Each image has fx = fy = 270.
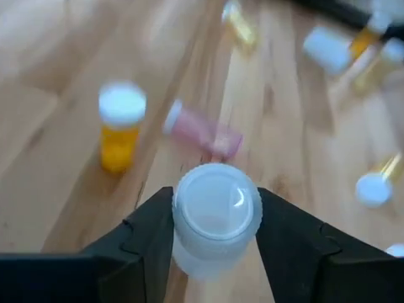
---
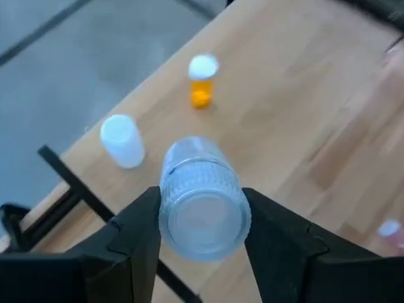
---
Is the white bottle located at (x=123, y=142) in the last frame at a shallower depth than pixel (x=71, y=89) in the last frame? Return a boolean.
true
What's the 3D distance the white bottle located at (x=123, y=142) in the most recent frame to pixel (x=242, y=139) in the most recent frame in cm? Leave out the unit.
13.3
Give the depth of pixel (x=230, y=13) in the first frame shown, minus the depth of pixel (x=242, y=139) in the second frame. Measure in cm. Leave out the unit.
5.2
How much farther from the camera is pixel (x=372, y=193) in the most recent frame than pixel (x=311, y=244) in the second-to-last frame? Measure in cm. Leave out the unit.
38.0
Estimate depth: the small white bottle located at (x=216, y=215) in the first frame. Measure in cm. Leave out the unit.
8.8
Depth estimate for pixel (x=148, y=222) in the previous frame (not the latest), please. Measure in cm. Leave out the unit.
7.3
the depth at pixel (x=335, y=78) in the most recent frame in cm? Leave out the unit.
33.8
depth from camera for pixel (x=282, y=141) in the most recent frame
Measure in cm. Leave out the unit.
30.4
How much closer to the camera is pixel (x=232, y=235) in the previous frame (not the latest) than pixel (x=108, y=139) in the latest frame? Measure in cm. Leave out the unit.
14.0
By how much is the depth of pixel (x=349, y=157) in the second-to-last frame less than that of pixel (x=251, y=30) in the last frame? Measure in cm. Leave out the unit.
7.5
